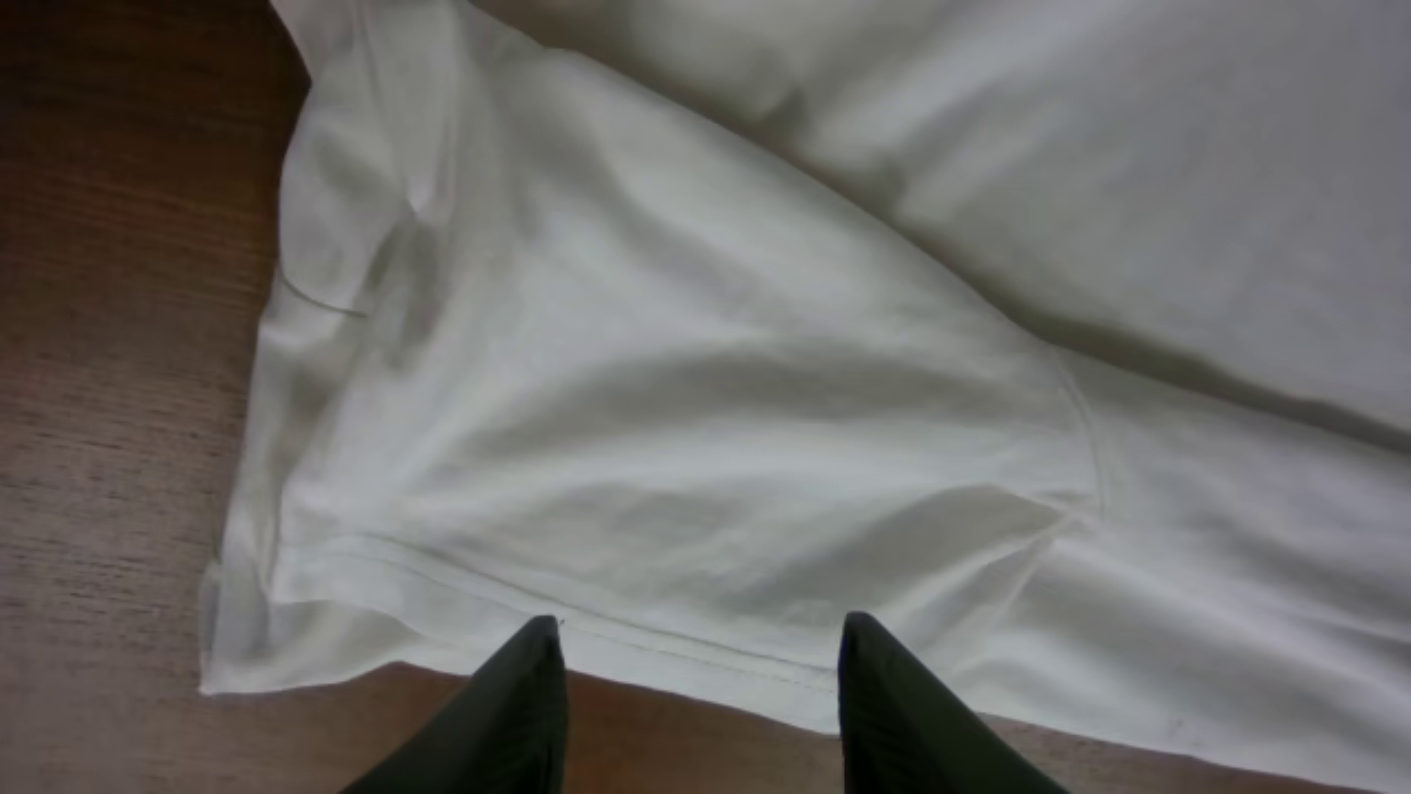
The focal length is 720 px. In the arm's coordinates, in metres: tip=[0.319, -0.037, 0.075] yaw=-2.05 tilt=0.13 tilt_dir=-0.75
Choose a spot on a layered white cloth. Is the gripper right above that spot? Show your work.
Layered white cloth: pixel (649, 409)
Spot straight below the gripper: (693, 422)
Error right in the picture ≈ -0.011 m
Error up in the picture ≈ 0.003 m
Picture right, in the arm's axes = (cos(yaw), sin(yaw)) = (cos(-2.05), sin(-2.05)) = (-0.461, -0.887)
Picture up, in the arm's axes = (-sin(yaw), cos(yaw)) = (0.887, -0.461)
Move = error right × picture right + error up × picture up = -0.011 × (-0.461, -0.887) + 0.003 × (0.887, -0.461) = (0.008, 0.008) m
Goal = tip + move = (0.319, -0.037) + (0.008, 0.008) = (0.327, -0.029) m
Length of the move = √(0.008² + 0.008²) = 0.011 m
Lined up (within 0.02 m)? 0.011 < 0.02, so yes
